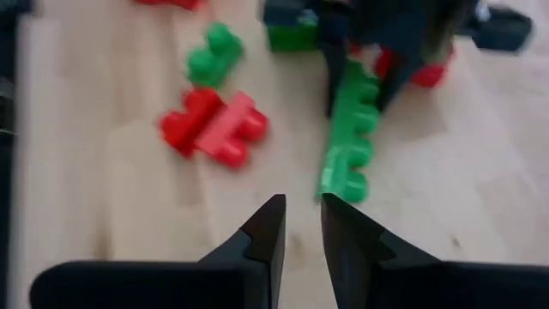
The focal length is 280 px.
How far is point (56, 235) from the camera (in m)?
0.263
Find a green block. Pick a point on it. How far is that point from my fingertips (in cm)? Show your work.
Where the fingertips would meet: at (303, 204), depth ≈ 10.9 cm
Green block: at (212, 60), depth ≈ 26.6 cm
Ahead = object depth - fingertip depth = 26.6 - 10.9 = 15.7 cm
Right of the fingertips ≈ -7.2 cm
Down from the fingertips ≈ -11.1 cm
Distance = √(ahead² + right² + down²) = √(15.7² + (-7.2)² + (-11.1)²) = 20.5 cm
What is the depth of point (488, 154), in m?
0.245
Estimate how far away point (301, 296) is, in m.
0.227
